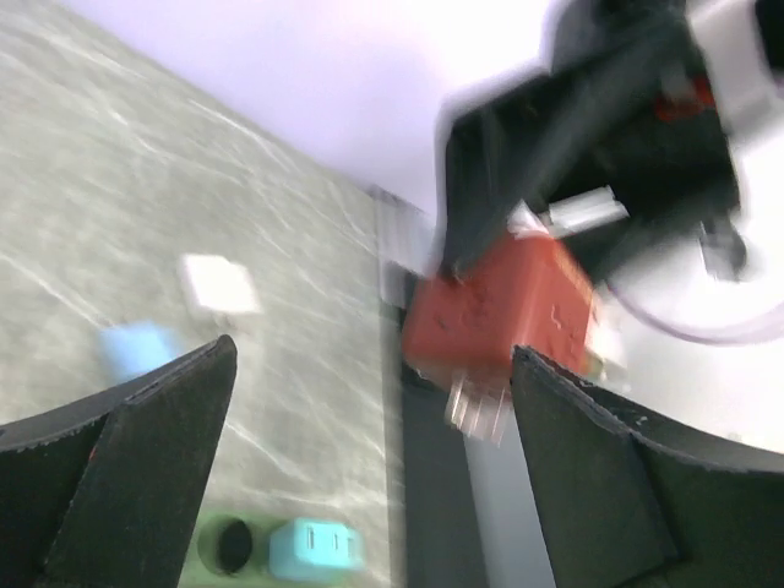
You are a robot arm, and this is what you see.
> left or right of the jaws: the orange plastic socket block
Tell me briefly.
That's right.
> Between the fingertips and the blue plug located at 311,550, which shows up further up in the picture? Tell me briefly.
In the picture, the fingertips appear further up.
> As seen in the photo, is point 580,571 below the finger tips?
Yes.
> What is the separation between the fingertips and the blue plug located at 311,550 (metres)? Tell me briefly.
0.21m.
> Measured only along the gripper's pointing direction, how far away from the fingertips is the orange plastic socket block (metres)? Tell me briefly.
0.03m in the pointing direction.
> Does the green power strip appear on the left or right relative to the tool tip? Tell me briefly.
That's left.
